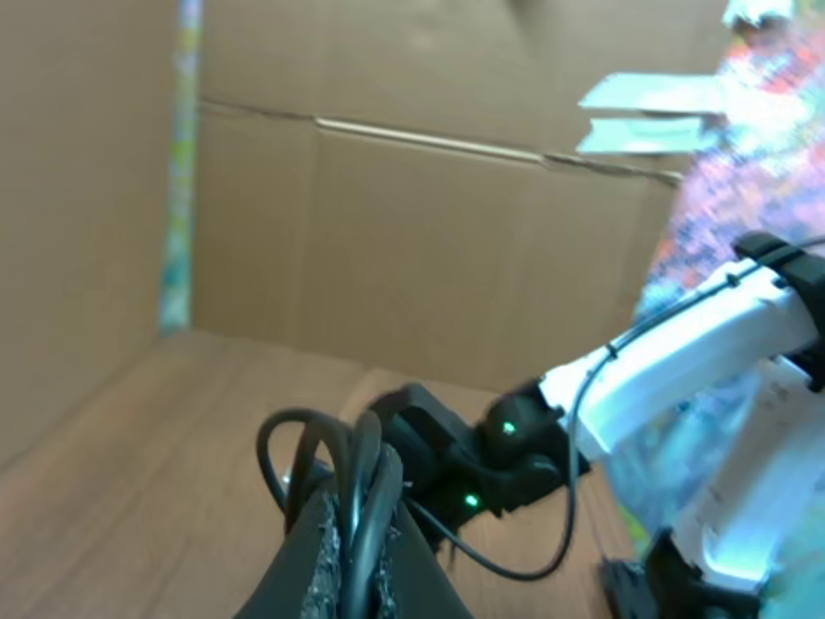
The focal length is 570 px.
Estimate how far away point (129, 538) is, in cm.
63.5
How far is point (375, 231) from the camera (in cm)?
100.8
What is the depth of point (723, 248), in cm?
95.0
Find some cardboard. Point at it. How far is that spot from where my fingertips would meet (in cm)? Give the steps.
Where the fingertips would meet: pixel (360, 519), depth ≈ 9.5 cm
Cardboard: pixel (428, 254), depth ≈ 100.9 cm
Forward = object depth − fingertip depth = 100.9 − 9.5 = 91.4 cm
Right of the fingertips ≈ 11.1 cm
Down from the fingertips ≈ -14.5 cm
Total distance = √(forward² + right² + down²) = √(91.4² + 11.1² + (-14.5)²) = 93.2 cm
